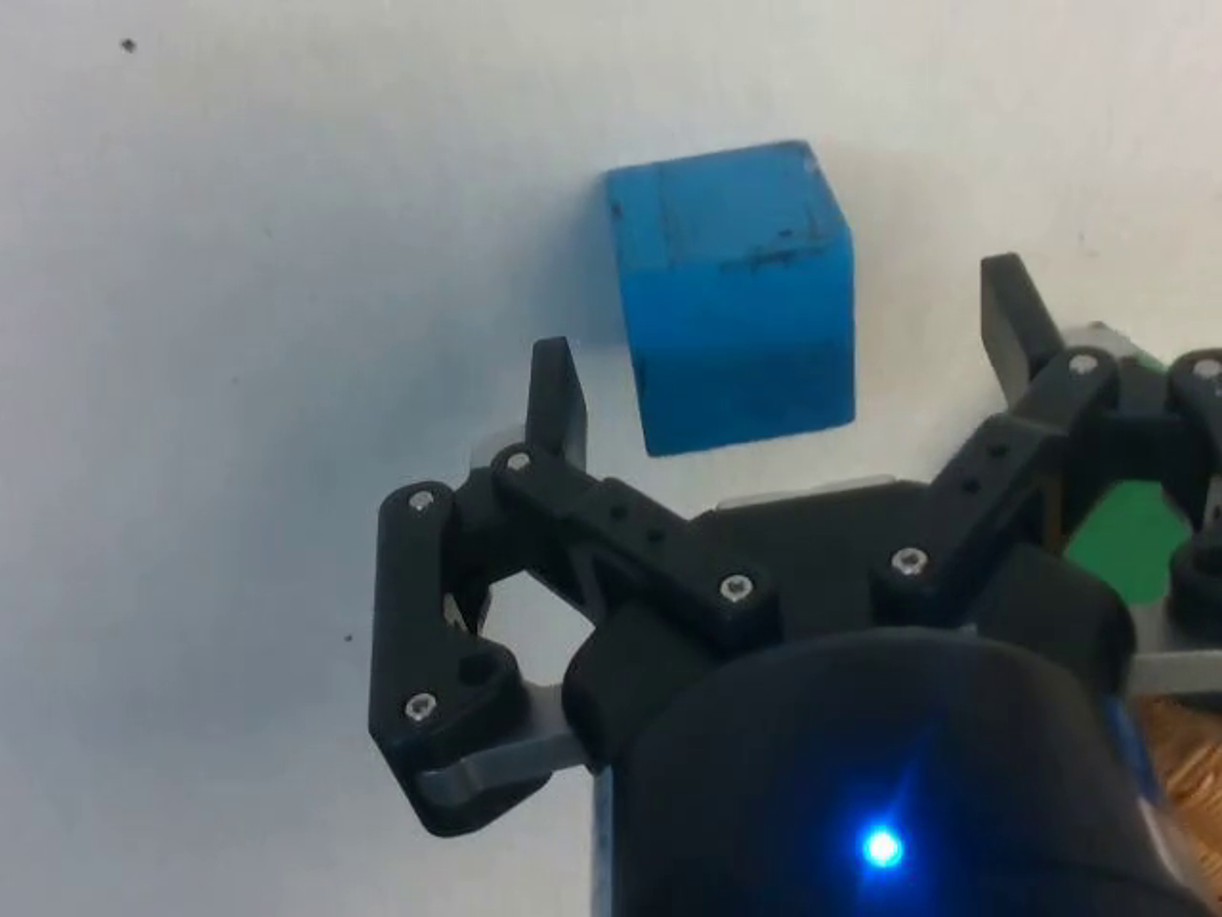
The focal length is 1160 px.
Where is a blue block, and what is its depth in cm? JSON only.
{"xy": [732, 239], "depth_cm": 23.4}
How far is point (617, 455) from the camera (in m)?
0.33
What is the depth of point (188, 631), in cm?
36.3
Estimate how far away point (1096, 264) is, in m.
0.30
